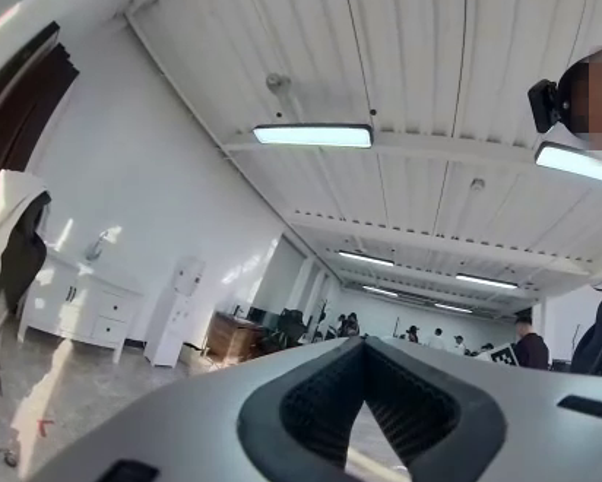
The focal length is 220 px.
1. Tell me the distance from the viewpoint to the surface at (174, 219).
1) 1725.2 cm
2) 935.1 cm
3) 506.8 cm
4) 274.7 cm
4) 274.7 cm
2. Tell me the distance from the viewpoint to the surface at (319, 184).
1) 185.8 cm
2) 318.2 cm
2) 318.2 cm
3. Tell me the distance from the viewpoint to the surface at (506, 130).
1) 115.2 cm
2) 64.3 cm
1) 115.2 cm
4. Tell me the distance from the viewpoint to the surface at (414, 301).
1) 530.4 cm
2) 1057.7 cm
1) 530.4 cm
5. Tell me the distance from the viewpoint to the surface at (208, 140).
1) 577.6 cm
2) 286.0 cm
2) 286.0 cm
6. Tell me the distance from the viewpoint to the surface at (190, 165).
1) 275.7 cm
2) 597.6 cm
1) 275.7 cm
